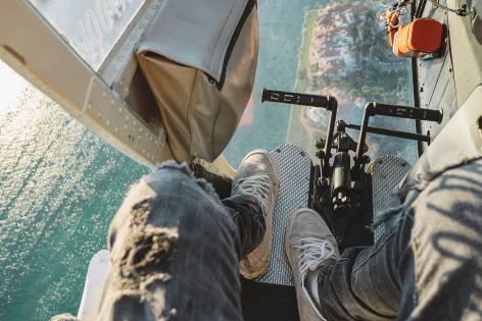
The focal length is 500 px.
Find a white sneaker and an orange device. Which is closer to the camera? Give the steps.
White sneaker: pixel (303, 263), depth ≈ 87.2 cm
Orange device: pixel (415, 36), depth ≈ 117.8 cm
Comparison: 87.2 < 117.8
Answer: white sneaker
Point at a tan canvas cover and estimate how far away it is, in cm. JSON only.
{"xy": [202, 58], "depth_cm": 81.5}
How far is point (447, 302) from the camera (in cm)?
47.4
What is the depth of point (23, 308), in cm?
94.1
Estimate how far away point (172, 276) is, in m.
0.460
